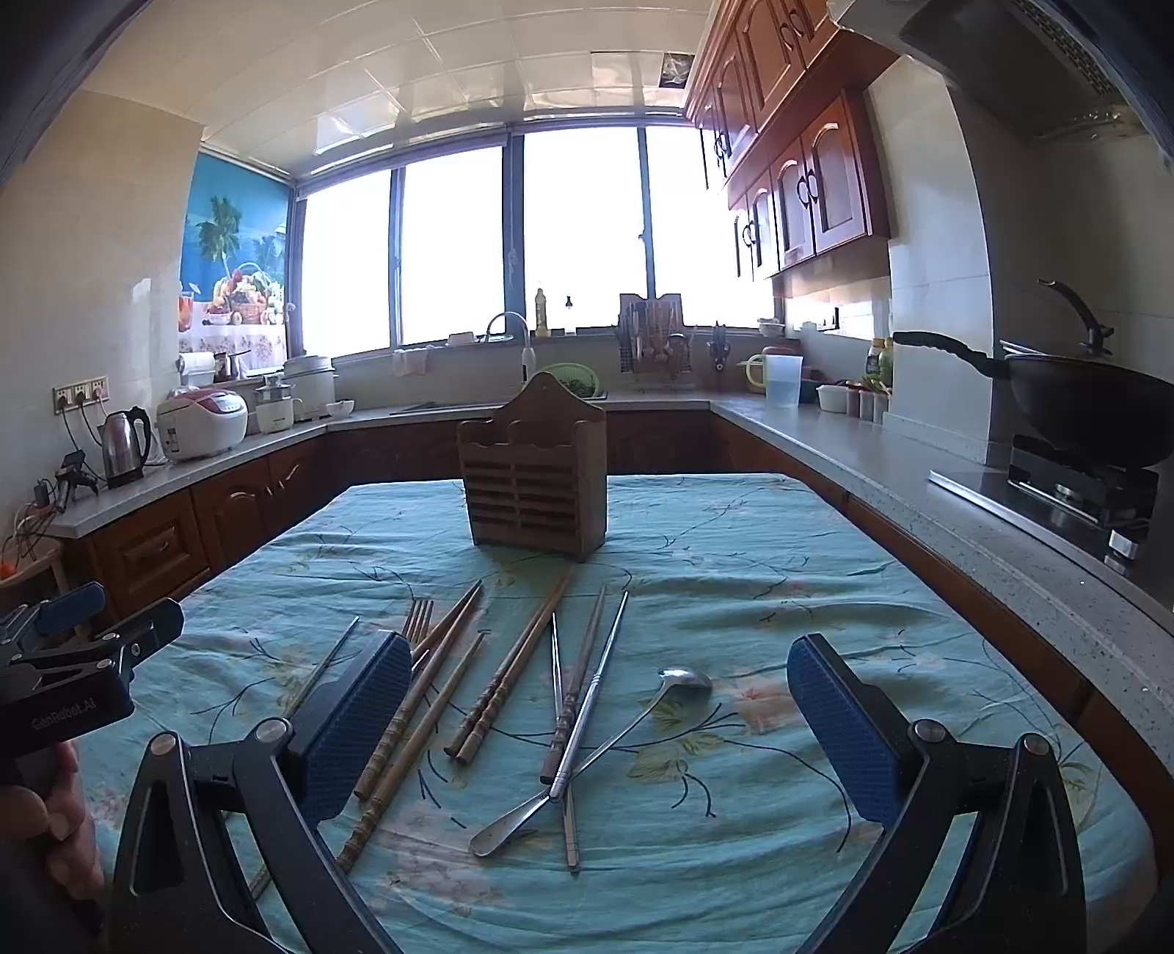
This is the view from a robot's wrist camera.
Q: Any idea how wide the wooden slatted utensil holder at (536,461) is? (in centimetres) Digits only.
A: 15.8
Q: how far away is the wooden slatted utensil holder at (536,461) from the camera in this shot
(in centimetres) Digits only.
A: 43.9
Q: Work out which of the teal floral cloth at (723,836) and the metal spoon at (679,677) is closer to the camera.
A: teal floral cloth
